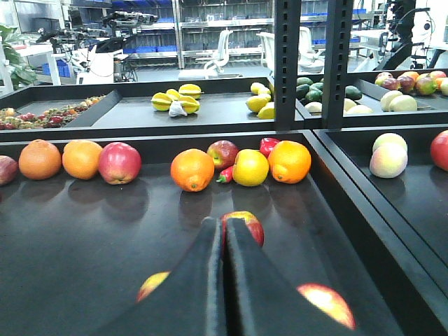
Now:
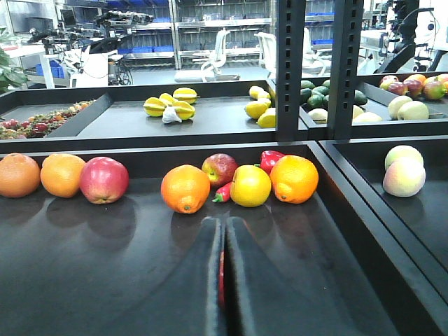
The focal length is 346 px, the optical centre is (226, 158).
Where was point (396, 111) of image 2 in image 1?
[387, 105]
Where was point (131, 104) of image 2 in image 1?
[139, 100]
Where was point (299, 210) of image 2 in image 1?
[294, 189]
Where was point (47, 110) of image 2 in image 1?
[61, 105]
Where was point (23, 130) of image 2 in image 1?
[40, 122]
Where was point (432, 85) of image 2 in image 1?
[423, 81]
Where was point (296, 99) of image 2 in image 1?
[292, 92]
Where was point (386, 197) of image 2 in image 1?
[372, 178]
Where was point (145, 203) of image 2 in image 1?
[156, 184]
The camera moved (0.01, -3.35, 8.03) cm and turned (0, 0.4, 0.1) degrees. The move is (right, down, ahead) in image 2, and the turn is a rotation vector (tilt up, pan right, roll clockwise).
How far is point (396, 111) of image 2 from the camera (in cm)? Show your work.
Match in image 1: (387, 105)
Lens distortion: small
With the camera's turn undone = (387, 105) rotated by (0, -0.4, -0.1) degrees = (384, 105)
Parallax in x = 384 - 396 = -12 px
Pixels from centre = 384 - 226 = 158 px
Depth = (focal length · move right - pixels from centre · move ahead) / parallax = (346 · 0.01 - 158 · 8.03) / (-12) = (3.46 - 1268.74) / (-12) = -1265.28 / (-12) = 105.4 cm
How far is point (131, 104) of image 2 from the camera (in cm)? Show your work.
Match in image 1: (139, 100)
Lens distortion: small
With the camera's turn undone = (139, 100) rotated by (0, -0.4, -0.1) degrees = (136, 100)
Parallax in x = 136 - 131 = 5 px, too small to triangulate
Depth ≈ 149.0 cm
